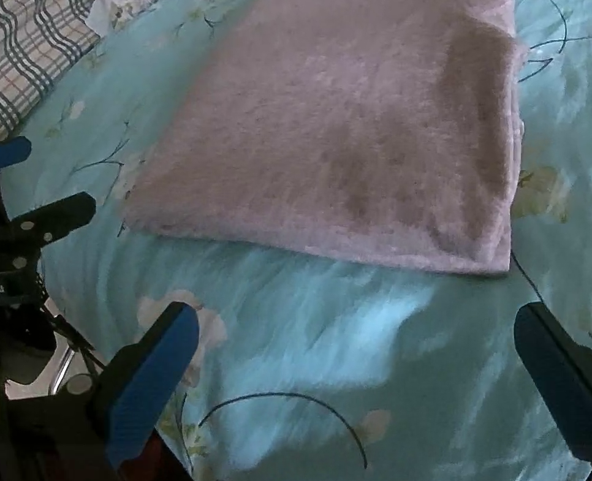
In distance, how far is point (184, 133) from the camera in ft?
0.75

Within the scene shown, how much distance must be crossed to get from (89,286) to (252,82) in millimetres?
185

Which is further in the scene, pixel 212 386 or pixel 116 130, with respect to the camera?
pixel 116 130

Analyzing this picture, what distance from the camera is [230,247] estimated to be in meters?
0.21

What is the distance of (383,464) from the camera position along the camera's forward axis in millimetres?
130

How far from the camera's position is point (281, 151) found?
0.19 m

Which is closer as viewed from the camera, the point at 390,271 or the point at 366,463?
the point at 366,463

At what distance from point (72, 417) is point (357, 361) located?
0.12 meters

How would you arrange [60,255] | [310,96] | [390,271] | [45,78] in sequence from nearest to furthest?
[390,271] < [310,96] < [60,255] < [45,78]

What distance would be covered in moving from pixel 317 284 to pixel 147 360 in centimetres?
11.2

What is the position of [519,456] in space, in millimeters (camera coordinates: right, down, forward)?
(75, 81, 102)

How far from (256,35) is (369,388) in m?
0.24

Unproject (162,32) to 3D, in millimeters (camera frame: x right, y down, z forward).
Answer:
(-197, -279, 447)

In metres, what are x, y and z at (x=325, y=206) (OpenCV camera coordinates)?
(0.013, -0.015, 0.170)

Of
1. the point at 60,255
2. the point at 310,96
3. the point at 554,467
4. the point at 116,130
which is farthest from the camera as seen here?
the point at 116,130

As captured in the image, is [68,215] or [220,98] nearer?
[68,215]

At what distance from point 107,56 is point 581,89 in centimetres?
59.6

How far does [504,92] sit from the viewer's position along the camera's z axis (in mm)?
146

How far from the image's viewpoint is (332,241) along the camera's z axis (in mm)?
171

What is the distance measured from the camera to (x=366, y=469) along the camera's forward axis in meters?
0.13

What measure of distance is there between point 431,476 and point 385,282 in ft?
0.30

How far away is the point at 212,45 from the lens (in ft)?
1.21

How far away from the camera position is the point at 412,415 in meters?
0.14
